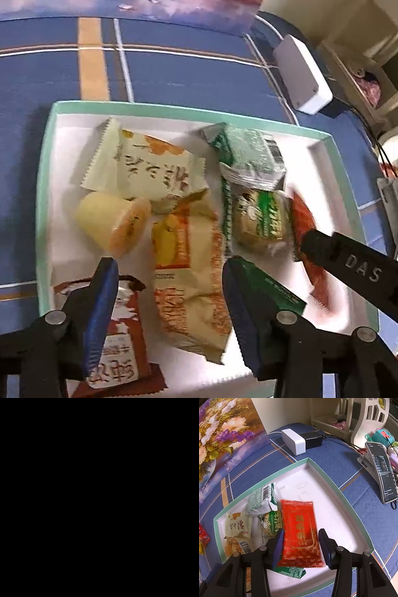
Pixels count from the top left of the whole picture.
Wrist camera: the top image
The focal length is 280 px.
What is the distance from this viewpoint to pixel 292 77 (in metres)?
0.342

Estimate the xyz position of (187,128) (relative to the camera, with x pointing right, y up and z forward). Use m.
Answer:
(-0.009, 0.063, 0.244)

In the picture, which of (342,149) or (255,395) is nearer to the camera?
(255,395)

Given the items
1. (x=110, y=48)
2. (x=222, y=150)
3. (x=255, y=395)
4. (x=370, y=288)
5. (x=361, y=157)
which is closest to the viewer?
(x=370, y=288)

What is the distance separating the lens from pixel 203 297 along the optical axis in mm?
146

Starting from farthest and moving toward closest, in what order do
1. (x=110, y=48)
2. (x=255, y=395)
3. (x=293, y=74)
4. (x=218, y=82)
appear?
(x=293, y=74), (x=218, y=82), (x=110, y=48), (x=255, y=395)

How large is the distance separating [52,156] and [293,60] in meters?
0.330

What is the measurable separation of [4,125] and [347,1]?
65.3cm

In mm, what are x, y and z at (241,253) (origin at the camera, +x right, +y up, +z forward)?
(36, -44, 225)

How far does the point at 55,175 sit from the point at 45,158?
0.024 metres

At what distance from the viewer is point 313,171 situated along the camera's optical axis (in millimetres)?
306

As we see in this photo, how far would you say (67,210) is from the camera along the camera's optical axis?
0.182m

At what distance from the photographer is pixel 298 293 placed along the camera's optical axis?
0.238 meters

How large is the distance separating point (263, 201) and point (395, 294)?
147 millimetres

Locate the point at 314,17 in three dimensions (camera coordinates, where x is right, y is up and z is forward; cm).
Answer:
(25.9, 38.1, 47.1)

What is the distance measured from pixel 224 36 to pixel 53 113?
11.10 inches

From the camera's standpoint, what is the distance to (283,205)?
0.761 ft

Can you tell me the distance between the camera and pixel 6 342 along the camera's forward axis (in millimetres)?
58

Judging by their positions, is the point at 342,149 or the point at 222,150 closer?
the point at 222,150

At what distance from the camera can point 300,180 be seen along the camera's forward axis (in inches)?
11.43

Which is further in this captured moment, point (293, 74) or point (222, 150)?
point (293, 74)

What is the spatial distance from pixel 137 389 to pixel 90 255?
9.6 cm

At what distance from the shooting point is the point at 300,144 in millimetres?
309
